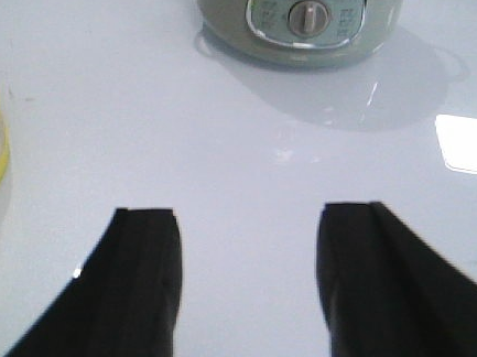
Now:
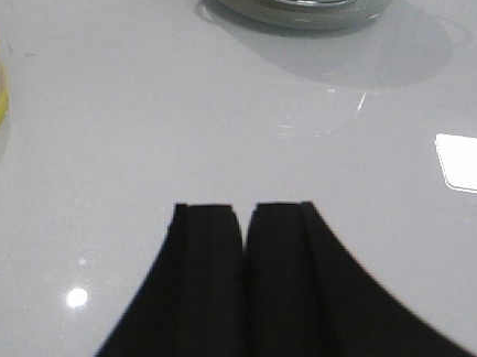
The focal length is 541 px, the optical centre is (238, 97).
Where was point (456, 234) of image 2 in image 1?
hidden
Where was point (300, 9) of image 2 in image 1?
[297, 50]
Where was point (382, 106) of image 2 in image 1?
[377, 153]
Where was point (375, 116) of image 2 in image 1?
[369, 165]
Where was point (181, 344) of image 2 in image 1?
on the gripper
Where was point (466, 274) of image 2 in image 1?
hidden
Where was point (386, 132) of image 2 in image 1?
[379, 184]
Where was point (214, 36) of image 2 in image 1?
[212, 74]
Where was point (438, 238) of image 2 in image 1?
hidden
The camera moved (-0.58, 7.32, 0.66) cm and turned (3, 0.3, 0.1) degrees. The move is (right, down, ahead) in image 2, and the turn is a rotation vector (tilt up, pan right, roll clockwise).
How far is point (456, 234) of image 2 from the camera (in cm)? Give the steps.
Match in image 1: hidden, so can't triangulate
Estimated depth ~ 39.3 cm
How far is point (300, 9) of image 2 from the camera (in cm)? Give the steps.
Match in image 1: (297, 50)
Lens distortion: small
Corrected for the turn = (297, 50) rotated by (-3, -0.3, -0.1) degrees = (294, 78)
Shift in y = 78 - 9 = 69 px
Pixels from centre = 78 - 97 = -19 px
Depth = (focal length * move down - pixels from centre * move ahead) / shift = (541 * 7.32 - (-19) * 0.66) / 69 = (3960.12 - (-12.54)) / 69 = 3972.66 / 69 = 57.6 cm
